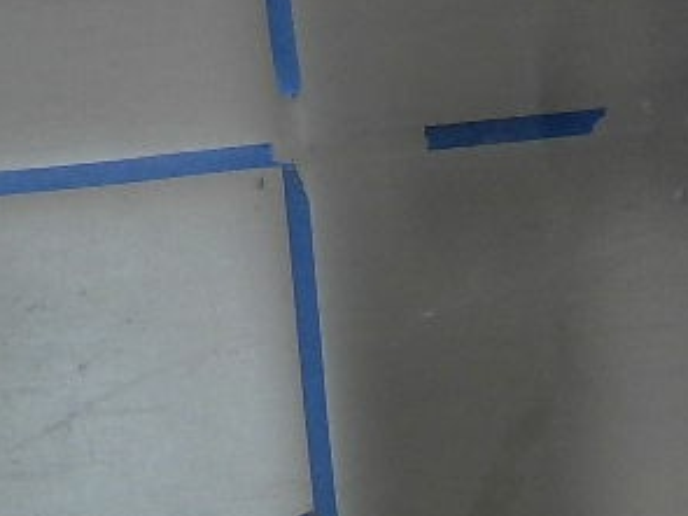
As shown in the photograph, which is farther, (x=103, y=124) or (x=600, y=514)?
(x=600, y=514)

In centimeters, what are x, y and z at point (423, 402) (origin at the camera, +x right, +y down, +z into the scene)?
(3.5, 6.4, 47.6)

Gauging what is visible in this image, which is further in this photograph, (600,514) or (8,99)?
(600,514)

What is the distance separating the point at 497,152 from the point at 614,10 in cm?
7.3

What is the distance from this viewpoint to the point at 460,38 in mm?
456

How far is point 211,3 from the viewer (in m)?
0.451

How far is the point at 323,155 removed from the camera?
461 millimetres

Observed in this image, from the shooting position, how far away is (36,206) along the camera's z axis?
45.9cm

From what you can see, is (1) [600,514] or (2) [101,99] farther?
(1) [600,514]

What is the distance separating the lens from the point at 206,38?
0.453 meters

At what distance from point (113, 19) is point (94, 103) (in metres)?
0.035

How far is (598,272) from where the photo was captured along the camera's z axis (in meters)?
0.471

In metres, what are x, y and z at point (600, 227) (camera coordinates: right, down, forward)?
(0.108, -0.012, 0.469)

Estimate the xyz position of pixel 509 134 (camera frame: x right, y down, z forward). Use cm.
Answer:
(6.9, -5.1, 46.2)

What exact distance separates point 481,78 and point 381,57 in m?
0.043

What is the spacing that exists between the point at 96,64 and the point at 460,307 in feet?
0.610

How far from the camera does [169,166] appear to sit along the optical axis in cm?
45.9

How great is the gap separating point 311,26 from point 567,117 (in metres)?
0.113

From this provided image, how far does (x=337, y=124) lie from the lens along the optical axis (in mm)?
459

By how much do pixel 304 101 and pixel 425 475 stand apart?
172 millimetres

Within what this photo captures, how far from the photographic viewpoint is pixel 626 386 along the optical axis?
0.478 m
